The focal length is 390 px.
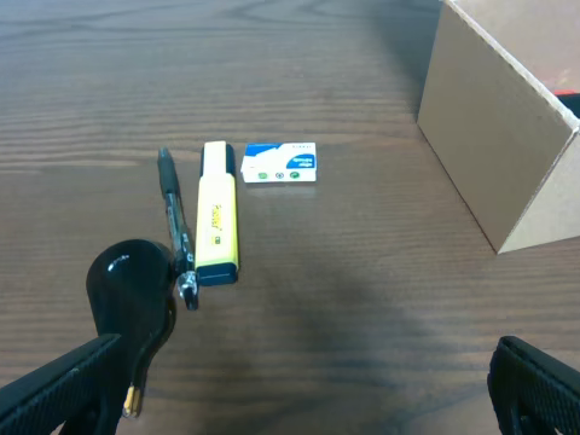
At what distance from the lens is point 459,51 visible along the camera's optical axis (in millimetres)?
234

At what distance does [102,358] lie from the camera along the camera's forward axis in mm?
86

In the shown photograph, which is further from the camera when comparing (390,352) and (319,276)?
(319,276)

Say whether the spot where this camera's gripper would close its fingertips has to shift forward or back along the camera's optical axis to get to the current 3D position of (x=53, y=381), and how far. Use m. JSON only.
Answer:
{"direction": "back", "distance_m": 0.024}

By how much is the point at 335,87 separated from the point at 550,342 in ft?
0.858

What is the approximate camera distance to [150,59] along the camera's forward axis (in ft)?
1.331

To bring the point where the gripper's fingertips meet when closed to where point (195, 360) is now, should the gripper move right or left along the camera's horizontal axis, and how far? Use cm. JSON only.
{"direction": "left", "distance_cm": 5.4}

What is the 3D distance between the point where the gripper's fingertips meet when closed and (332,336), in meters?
0.125

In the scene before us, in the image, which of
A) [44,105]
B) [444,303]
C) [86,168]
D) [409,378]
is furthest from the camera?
[44,105]

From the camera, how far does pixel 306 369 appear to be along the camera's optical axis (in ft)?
0.672

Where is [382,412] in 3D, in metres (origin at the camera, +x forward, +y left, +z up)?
(0.189, -0.045, -0.096)

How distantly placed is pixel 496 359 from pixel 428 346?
0.123 metres

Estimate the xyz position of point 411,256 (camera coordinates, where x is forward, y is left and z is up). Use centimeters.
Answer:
(24.2, -7.6, -2.5)

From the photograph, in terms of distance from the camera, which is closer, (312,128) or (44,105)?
(312,128)

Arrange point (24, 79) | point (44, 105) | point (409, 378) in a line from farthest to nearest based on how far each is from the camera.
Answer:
point (24, 79), point (44, 105), point (409, 378)

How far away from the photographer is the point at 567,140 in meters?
0.167

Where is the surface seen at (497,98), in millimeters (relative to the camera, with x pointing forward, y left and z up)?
(206, -112, 64)

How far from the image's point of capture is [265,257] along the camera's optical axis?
0.249 m

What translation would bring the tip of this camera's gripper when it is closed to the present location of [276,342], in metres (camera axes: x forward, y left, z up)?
(0.120, 0.011, -0.035)

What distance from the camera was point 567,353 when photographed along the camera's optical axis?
199mm

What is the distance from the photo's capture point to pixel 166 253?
243 mm

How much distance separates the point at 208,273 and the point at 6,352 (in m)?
0.118

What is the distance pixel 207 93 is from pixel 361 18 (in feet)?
0.673

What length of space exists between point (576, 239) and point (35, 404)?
0.287 metres

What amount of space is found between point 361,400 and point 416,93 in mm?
264

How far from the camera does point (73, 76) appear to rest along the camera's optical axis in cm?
39.4

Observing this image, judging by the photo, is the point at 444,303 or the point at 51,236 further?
the point at 51,236
